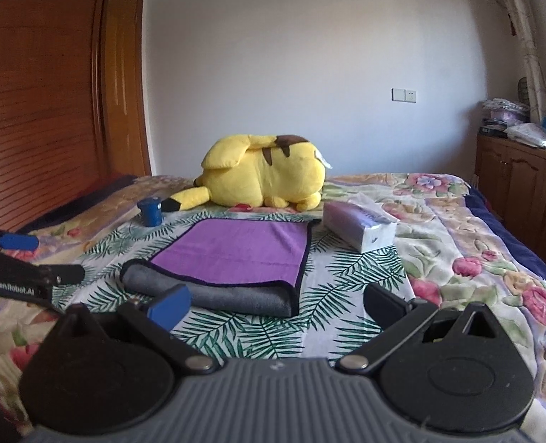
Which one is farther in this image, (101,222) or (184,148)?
(184,148)

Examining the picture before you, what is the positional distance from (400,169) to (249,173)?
1301mm

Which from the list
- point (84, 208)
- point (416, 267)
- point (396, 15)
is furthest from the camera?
point (396, 15)

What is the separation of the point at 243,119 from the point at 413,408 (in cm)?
191.0

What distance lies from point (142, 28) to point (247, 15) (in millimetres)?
943

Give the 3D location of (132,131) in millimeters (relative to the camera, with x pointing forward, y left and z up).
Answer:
(1775, 1105, 709)

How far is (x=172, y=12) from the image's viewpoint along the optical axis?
4.952ft

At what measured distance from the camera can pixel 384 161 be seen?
1.655 meters

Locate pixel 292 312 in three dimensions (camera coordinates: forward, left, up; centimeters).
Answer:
(32.9, -2.6, -11.9)

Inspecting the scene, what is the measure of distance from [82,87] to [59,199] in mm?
471

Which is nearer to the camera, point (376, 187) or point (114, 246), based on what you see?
point (114, 246)

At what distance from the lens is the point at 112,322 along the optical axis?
0.078m

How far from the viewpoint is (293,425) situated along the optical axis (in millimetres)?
37

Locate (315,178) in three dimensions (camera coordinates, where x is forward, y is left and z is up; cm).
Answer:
(75.9, -12.5, 12.6)

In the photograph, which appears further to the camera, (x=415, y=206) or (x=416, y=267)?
(x=415, y=206)

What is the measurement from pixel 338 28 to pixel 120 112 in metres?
1.659

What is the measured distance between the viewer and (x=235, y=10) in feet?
4.729

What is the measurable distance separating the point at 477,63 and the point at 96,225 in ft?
7.694

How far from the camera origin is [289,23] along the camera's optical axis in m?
1.425

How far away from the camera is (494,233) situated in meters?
0.543

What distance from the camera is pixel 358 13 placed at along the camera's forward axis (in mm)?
1288

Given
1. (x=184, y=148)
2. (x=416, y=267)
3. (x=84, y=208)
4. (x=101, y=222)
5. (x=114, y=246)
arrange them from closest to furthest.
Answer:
(x=416, y=267), (x=114, y=246), (x=101, y=222), (x=84, y=208), (x=184, y=148)

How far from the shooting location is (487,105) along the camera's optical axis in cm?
119.2
